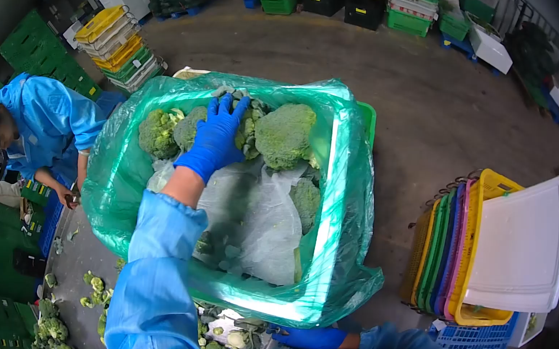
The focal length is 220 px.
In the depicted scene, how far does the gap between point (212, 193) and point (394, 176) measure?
1.302 meters

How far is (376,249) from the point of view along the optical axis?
4.483 ft

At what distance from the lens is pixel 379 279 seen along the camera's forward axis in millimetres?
305

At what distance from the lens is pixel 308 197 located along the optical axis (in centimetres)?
44.3

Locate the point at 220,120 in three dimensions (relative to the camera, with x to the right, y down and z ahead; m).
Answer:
(-0.104, -0.096, 0.374)

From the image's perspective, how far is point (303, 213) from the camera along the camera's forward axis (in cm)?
43.6

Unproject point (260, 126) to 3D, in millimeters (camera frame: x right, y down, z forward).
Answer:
(-35, -91, 408)

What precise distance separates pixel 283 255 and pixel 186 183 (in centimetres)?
21.0

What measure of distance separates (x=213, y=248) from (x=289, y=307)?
0.227 m

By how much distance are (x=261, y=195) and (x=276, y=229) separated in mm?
92

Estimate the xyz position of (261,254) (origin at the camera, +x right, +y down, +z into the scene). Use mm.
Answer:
(-33, 153, 405)

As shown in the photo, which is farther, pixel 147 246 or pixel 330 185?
pixel 330 185

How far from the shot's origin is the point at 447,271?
645 millimetres

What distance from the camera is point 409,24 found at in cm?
183.3

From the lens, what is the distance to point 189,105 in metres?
0.525

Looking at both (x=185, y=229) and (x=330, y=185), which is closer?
(x=185, y=229)

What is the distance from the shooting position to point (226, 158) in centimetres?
36.8

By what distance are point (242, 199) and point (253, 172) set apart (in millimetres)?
66

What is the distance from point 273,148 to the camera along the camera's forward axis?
1.275 feet

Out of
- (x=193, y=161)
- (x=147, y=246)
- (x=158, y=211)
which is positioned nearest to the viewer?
(x=147, y=246)

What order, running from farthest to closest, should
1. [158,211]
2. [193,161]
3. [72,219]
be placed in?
[72,219]
[193,161]
[158,211]

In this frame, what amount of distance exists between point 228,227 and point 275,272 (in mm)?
140
